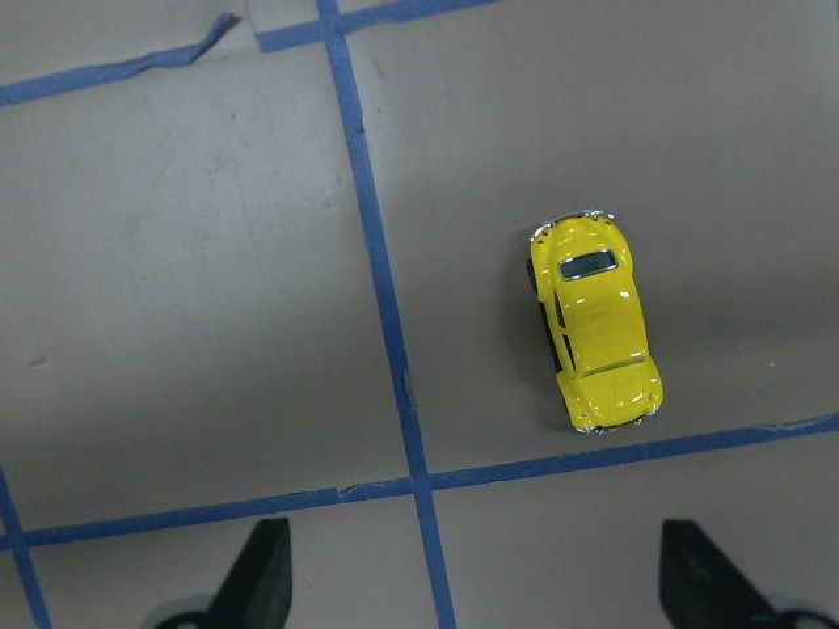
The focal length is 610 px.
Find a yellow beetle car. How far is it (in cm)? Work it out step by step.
Position in the image: (581, 258)
Endpoints: (567, 217), (622, 423)
Size in the image = √((622 − 567)² + (423 − 217)²) = 213 px
True size ≈ 10.5 cm
Distance = focal length × true size / size in the image = 610 × 10.5 / 213 = 30.1 cm
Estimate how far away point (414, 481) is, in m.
0.337
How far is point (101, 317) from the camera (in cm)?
32.8
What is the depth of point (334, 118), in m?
0.303
